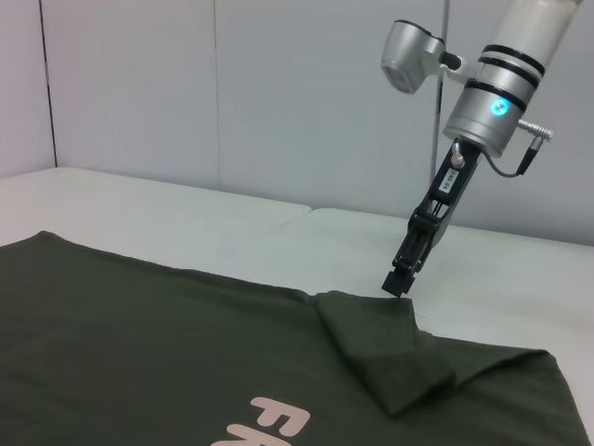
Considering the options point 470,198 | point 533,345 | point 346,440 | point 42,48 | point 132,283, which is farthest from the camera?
point 42,48

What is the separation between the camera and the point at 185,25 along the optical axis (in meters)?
0.94

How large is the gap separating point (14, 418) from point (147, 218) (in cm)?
45.8

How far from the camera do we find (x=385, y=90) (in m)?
0.83

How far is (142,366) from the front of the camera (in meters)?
0.49

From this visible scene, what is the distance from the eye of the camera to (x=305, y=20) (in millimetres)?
850

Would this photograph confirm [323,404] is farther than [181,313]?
No

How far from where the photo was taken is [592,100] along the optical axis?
2.395ft

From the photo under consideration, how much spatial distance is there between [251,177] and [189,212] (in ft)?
0.43

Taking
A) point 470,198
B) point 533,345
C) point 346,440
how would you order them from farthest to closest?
point 470,198 → point 533,345 → point 346,440

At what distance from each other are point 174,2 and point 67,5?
0.709ft

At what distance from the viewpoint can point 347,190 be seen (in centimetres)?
90.6

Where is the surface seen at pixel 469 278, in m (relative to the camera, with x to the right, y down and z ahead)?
(0.186, 0.060, 0.673)

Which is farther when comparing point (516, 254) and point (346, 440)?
point (516, 254)

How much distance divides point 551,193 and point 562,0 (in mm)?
336

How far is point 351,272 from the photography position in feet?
2.24

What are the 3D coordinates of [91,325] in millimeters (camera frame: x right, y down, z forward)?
(-183, 92, 551)

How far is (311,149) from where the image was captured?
2.990 feet

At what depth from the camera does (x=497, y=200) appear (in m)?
0.81

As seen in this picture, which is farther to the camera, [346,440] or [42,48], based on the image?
[42,48]

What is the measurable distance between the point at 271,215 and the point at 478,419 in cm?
50.7

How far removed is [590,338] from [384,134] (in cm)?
40.2

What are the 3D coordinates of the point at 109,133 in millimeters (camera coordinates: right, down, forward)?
(-327, -156, 1075)
